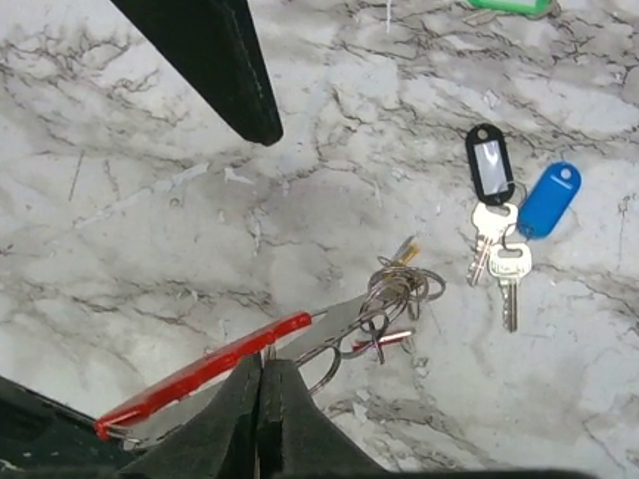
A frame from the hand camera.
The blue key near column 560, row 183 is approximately 21 mm in width.
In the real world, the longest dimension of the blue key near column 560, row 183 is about 49 mm.
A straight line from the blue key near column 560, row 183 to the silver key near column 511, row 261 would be 52 mm long.
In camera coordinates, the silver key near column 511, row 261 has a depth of 341 mm.
